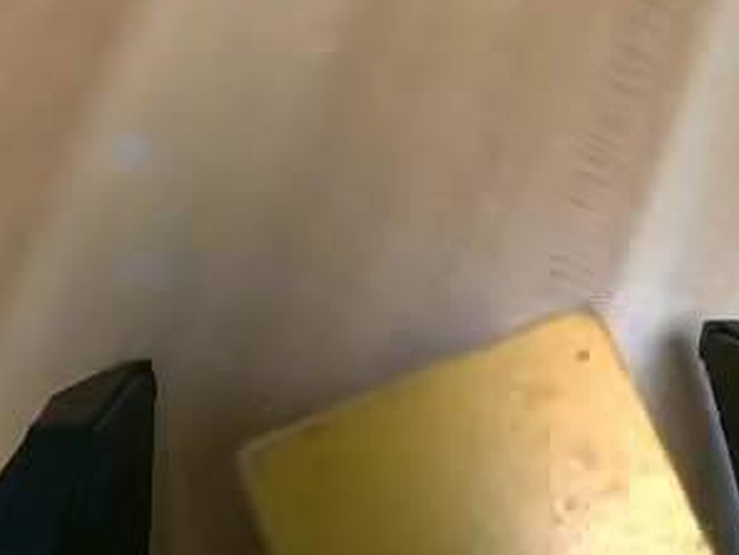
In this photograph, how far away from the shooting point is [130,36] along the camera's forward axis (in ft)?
0.472

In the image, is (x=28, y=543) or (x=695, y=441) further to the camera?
(x=695, y=441)

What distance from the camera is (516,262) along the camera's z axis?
0.139 meters

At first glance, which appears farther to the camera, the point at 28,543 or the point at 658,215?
the point at 658,215

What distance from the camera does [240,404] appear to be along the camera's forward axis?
0.436 feet

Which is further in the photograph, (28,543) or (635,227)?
(635,227)

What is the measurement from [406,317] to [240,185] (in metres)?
0.030

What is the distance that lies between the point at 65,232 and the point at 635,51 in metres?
0.087

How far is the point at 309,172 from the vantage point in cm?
14.0

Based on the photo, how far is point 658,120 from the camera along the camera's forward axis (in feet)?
0.477

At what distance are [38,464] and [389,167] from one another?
0.070 metres

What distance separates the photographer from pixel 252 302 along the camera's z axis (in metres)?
0.136

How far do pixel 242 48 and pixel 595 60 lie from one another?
5.2 centimetres

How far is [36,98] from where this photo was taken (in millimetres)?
141

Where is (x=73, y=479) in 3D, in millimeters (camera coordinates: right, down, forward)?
(-27, 18, 88)

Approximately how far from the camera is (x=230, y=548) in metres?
0.129

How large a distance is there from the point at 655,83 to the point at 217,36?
6.4 cm

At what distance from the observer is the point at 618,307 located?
0.139 metres

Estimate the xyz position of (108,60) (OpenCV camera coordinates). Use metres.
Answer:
(-0.038, -0.031, 0.143)

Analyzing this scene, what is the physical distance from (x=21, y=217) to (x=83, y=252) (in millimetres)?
10

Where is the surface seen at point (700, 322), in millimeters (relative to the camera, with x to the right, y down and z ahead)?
(46, 6, 139)
